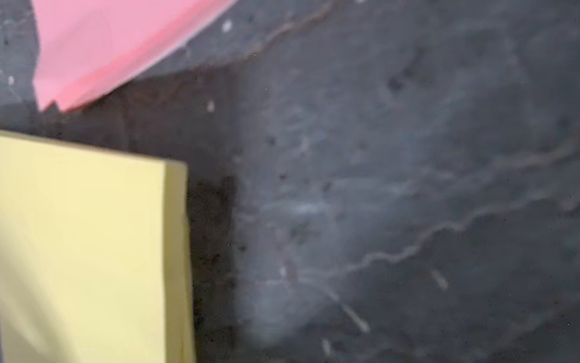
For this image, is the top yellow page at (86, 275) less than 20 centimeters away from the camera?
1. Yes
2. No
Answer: 1
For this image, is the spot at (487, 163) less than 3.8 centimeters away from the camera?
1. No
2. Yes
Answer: 1
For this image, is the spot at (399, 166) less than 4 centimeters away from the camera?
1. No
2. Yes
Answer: 1
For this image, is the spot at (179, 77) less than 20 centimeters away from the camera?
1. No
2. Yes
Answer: 2
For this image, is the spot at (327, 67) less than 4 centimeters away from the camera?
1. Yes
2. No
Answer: 2
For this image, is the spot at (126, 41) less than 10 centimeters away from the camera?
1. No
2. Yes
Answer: 2
